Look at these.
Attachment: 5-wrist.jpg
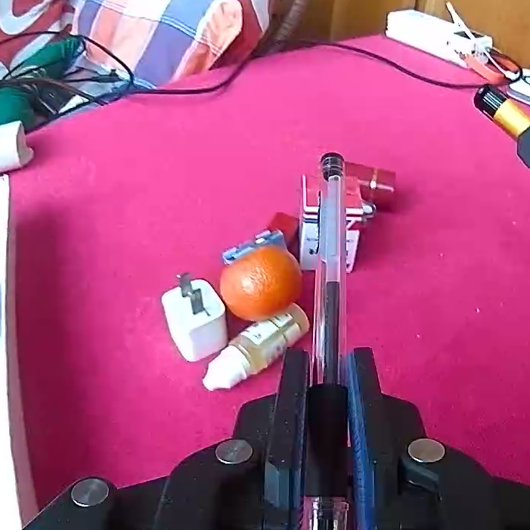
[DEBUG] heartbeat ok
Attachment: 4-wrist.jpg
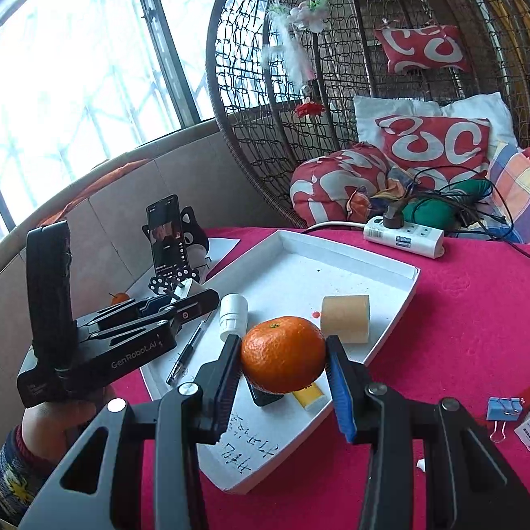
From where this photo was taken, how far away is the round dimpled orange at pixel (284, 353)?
0.099 m
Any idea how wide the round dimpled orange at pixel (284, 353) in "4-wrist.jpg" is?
0.037 m
